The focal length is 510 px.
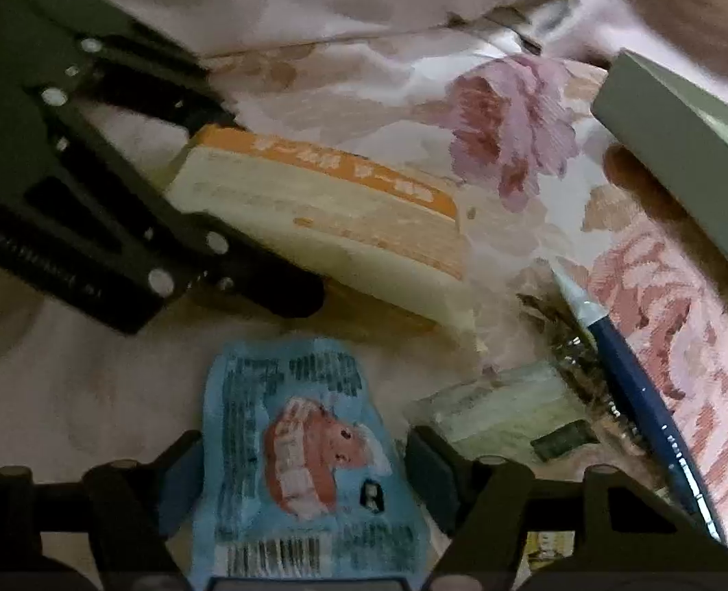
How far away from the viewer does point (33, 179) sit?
0.09m

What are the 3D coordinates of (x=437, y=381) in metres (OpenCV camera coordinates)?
(0.028, 0.032, 0.191)

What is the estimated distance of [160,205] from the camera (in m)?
0.12

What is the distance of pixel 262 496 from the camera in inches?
4.51

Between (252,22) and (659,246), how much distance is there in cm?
23.8

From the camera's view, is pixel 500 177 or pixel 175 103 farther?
pixel 500 177

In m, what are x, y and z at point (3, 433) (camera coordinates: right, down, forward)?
(-0.119, 0.046, 0.133)

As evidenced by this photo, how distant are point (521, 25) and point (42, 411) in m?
0.41

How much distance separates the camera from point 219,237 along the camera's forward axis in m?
0.13

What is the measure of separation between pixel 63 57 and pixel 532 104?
0.778 feet

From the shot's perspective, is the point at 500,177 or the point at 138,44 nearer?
the point at 138,44

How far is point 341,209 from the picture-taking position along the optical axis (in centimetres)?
16.6

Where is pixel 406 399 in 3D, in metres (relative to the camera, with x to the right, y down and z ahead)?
(0.016, 0.038, 0.185)

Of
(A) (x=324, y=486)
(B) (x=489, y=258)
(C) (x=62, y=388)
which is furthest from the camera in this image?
(B) (x=489, y=258)

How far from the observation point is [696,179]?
0.554 ft

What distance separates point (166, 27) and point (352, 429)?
227mm

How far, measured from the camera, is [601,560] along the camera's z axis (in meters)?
0.06

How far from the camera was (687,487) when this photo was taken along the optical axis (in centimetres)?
16.5

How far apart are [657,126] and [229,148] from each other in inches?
6.82

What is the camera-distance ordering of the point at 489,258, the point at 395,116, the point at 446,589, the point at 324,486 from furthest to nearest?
1. the point at 395,116
2. the point at 489,258
3. the point at 324,486
4. the point at 446,589

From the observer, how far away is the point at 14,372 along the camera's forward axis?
0.480ft

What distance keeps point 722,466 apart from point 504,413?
0.385ft
